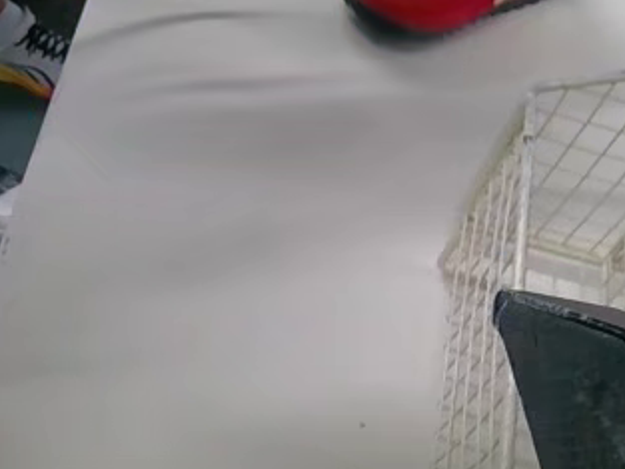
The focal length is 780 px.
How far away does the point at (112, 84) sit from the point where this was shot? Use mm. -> 402
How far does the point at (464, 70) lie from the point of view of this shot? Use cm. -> 44.9
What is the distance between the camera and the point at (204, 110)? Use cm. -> 40.1
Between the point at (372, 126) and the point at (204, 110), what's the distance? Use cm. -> 8.6
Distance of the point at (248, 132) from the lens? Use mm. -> 396
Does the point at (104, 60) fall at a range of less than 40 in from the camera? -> yes
